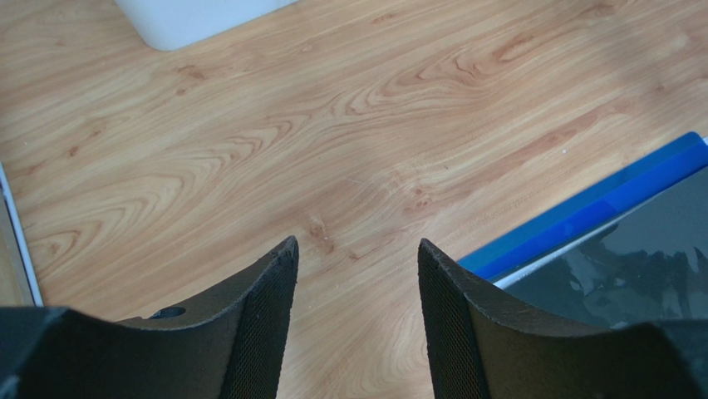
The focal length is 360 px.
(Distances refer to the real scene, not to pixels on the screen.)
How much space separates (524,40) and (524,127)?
0.307ft

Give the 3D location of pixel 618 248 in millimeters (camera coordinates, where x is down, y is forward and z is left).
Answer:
(40, 311, -226)

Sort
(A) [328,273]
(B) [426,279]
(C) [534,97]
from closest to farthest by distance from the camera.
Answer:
(B) [426,279]
(A) [328,273]
(C) [534,97]

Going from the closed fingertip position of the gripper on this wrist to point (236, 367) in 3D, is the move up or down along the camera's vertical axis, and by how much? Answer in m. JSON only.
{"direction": "down", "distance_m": 0.017}

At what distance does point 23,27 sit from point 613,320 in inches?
21.85

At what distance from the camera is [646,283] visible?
30.5cm

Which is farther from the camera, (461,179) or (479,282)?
(461,179)

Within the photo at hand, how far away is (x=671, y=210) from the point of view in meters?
0.323

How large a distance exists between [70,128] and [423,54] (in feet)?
1.016

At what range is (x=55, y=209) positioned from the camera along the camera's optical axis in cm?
27.4

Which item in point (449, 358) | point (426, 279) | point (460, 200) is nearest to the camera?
point (449, 358)

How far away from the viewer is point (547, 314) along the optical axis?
0.076 meters

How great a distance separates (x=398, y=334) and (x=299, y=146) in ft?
0.568

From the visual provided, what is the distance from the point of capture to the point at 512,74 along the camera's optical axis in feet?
1.119

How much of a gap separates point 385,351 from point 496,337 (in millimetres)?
230

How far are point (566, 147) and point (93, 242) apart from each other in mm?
408

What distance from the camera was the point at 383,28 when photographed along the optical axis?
1.109 ft

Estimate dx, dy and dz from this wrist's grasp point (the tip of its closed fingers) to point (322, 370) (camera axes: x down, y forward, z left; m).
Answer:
(0.108, 0.120, 0.027)

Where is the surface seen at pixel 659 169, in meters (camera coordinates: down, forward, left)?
(-0.031, 0.335, -0.283)

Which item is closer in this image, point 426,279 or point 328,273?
point 426,279

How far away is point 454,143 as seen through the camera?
0.320 m

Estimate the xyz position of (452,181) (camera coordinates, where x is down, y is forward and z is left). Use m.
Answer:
(-0.019, 0.312, -0.080)

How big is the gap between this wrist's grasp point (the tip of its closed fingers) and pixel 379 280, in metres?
0.146

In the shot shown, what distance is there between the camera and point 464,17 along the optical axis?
1.147ft

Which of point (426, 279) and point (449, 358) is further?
point (426, 279)

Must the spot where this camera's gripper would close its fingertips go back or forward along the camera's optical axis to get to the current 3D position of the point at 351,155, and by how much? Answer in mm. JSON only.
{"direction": "forward", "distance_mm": 159}

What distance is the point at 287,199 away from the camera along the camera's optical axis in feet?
0.965
